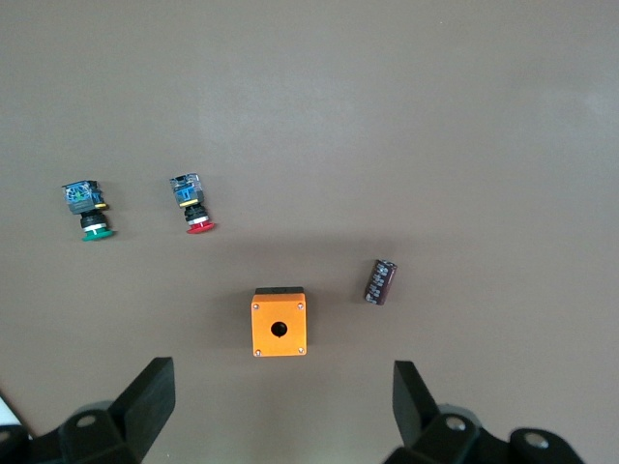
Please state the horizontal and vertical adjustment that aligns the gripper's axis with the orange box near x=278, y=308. left by 3.1 cm, down by 7.9 cm
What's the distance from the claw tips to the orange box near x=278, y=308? about 33.8 cm
